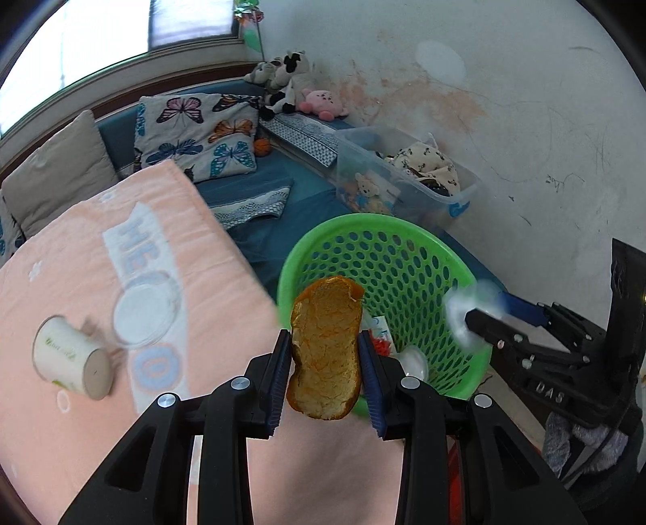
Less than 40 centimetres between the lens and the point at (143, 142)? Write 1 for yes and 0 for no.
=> 0
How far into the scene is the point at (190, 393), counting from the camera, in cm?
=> Estimated at 17.6 centimetres.
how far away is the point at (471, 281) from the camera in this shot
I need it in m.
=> 0.301 metres from the camera.
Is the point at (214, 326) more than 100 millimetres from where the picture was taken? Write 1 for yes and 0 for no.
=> 1
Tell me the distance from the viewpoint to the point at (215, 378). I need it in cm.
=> Estimated at 18.9 centimetres.
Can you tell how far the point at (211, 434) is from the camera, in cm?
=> That's 5.0 centimetres.
